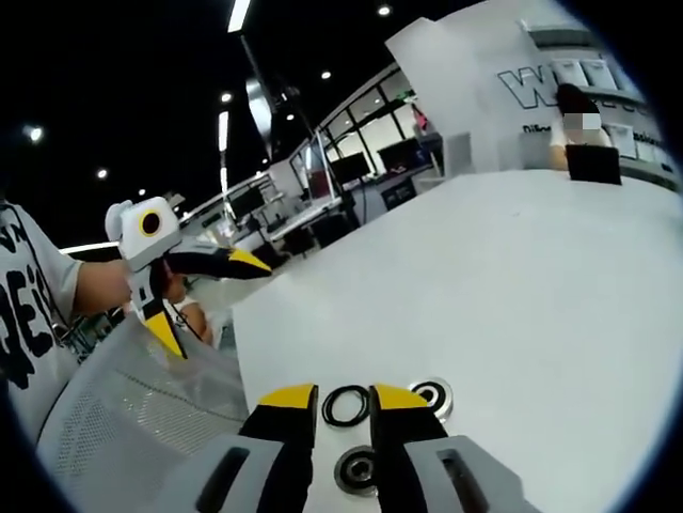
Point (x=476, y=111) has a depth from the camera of 158cm.
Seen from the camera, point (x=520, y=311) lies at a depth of 19cm.
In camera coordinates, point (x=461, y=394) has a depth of 15cm.
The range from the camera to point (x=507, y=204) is 45cm.
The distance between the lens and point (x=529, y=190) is 47cm.
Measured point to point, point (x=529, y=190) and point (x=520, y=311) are 53cm apart.
